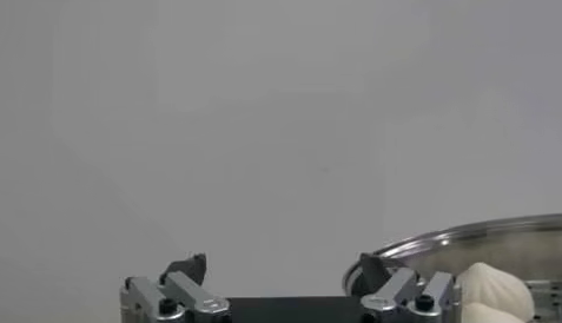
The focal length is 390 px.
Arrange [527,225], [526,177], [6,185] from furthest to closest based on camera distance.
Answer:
[526,177] → [6,185] → [527,225]

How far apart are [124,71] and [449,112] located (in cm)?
54.7

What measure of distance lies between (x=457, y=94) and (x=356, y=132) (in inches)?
7.49

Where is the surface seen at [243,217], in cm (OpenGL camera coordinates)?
(-6.2, -9.2, -63.2)

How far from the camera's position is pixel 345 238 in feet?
2.137

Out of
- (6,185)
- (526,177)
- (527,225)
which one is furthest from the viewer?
(526,177)

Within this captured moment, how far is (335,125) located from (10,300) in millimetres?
593

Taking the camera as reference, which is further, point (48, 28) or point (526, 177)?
point (526, 177)

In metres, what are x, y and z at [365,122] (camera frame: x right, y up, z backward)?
(0.142, 0.066, -0.660)

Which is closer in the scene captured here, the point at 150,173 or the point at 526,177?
the point at 150,173

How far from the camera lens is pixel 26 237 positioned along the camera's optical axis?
588 millimetres

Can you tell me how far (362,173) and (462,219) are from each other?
19.3 centimetres

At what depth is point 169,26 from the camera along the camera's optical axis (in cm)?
62.2

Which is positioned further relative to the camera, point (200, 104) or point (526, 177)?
point (526, 177)

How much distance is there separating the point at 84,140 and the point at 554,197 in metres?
0.799

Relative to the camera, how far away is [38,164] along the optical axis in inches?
23.33

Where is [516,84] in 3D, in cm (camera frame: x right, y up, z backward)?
(40.8, 13.3, -68.8)

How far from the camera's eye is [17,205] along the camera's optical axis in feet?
1.927

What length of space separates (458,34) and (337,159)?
0.993 feet

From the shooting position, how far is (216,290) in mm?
624

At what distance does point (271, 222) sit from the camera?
637 mm

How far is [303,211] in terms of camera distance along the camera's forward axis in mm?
644

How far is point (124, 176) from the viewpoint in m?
0.609
